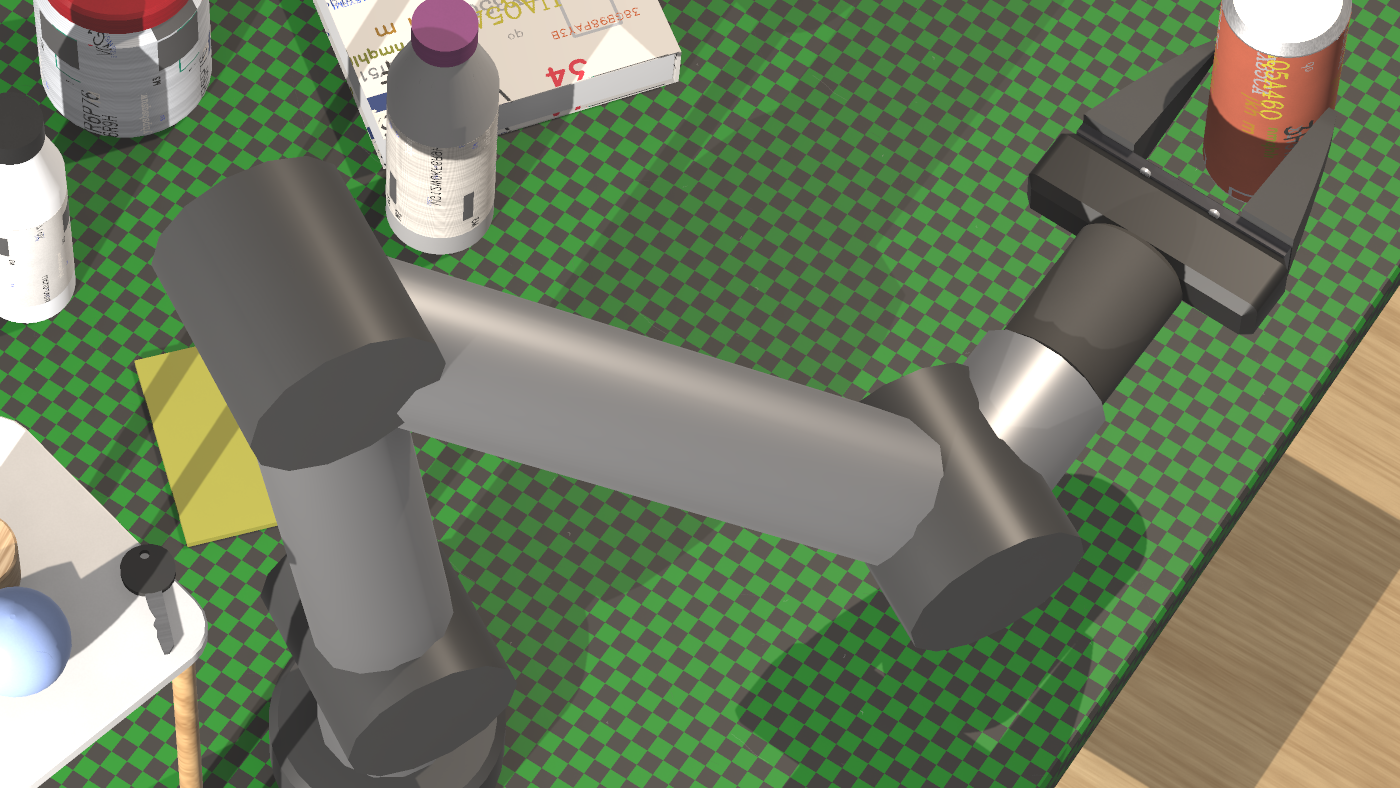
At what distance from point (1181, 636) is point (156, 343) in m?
0.904

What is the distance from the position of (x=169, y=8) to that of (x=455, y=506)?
0.264 meters

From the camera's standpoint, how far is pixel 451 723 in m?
2.127

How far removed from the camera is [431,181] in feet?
7.543

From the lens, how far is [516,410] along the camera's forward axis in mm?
1878

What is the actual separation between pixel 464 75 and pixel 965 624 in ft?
1.289

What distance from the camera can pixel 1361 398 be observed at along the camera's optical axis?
311.5 centimetres

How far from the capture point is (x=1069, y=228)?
2.081m

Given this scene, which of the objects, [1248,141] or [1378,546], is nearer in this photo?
[1248,141]

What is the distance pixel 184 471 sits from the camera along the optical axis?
228.7 centimetres

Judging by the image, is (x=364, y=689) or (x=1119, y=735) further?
(x=1119, y=735)

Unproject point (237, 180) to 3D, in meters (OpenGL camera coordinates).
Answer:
(-0.170, 0.078, -1.838)

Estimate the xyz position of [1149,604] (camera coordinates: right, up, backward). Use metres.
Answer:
(0.205, -0.096, -2.287)

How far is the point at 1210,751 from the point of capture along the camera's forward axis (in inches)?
117.69

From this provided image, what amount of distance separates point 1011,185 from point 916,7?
109mm

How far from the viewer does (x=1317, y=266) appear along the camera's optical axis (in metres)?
2.381
